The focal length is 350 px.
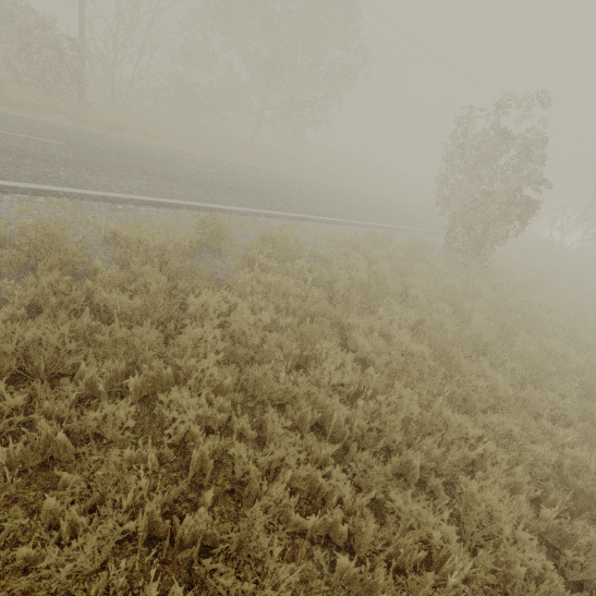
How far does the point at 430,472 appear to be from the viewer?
417 centimetres

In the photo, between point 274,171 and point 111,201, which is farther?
point 274,171

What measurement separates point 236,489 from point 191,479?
1.44ft

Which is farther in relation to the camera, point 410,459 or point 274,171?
point 274,171

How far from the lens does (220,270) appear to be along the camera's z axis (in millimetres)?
6860

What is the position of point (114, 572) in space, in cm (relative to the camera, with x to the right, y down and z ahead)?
(-123, 185, 227)

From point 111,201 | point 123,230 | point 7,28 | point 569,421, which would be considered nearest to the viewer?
point 123,230

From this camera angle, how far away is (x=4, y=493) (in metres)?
2.62

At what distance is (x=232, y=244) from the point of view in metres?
8.20

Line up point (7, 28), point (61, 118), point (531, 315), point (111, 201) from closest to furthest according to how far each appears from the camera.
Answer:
point (111, 201), point (531, 315), point (61, 118), point (7, 28)

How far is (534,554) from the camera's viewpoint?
329 cm

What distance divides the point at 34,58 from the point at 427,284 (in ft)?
59.9

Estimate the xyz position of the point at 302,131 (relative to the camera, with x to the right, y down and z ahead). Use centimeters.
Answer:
(32, -1244, 2661)

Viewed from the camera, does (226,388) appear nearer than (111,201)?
Yes

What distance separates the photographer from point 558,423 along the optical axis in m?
6.16

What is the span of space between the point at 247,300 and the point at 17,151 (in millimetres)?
6944

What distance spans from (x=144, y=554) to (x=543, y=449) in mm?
4984

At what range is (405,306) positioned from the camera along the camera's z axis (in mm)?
8644

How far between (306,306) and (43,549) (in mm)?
4592

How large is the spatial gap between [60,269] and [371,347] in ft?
15.9

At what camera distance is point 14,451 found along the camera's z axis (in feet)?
9.52
